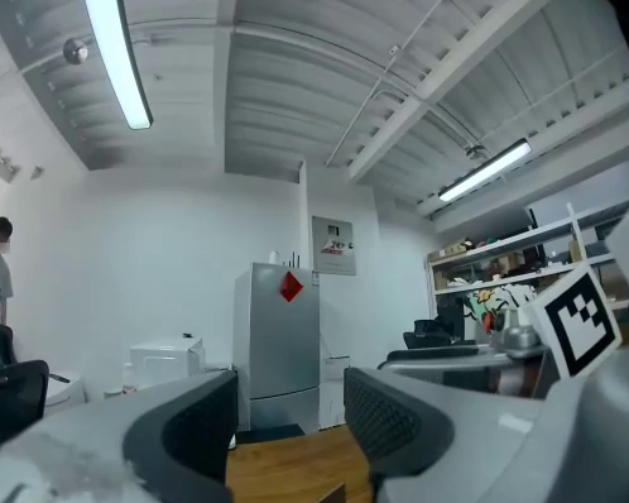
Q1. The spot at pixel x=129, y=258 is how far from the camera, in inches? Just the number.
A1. 49.3

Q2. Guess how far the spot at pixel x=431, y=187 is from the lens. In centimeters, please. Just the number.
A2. 261.3

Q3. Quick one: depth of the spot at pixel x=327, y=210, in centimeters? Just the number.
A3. 197.6

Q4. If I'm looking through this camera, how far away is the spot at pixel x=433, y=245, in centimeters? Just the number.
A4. 293.5

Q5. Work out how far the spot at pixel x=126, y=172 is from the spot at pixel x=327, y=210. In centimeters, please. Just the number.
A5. 223.4

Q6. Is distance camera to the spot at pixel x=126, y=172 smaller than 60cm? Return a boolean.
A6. False

